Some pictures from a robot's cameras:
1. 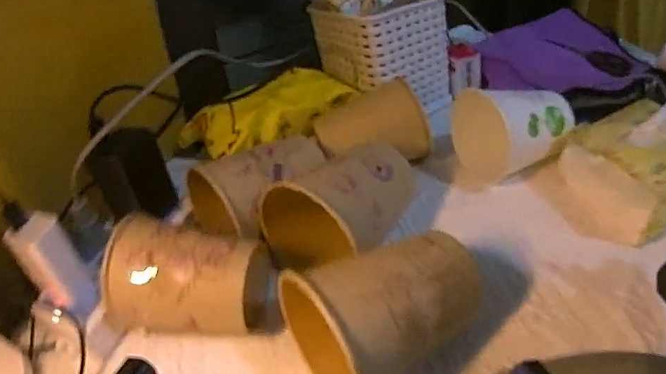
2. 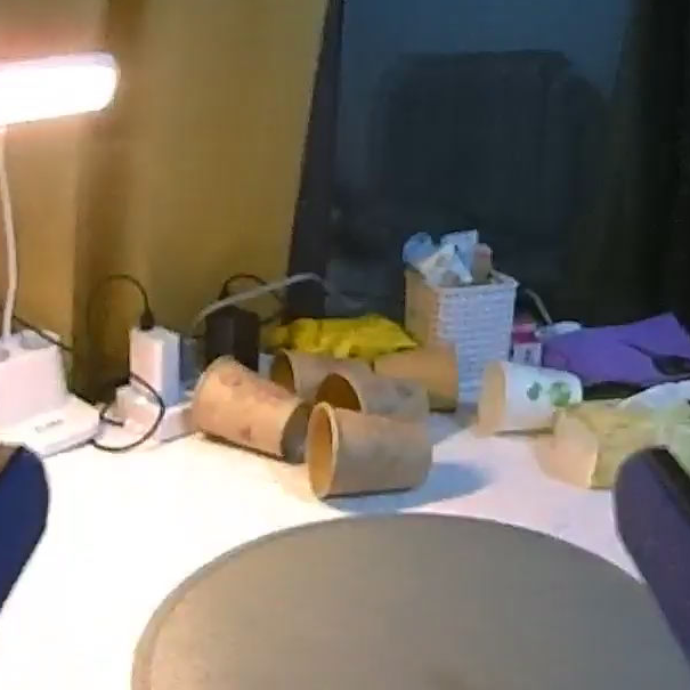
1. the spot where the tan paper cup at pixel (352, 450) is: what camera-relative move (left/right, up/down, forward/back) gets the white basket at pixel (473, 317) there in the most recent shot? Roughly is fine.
14 cm left, 8 cm down, 23 cm back
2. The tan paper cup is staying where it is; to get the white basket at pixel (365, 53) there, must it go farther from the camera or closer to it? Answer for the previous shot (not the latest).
Closer
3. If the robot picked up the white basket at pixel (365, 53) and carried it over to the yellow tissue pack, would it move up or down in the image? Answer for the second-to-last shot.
Down
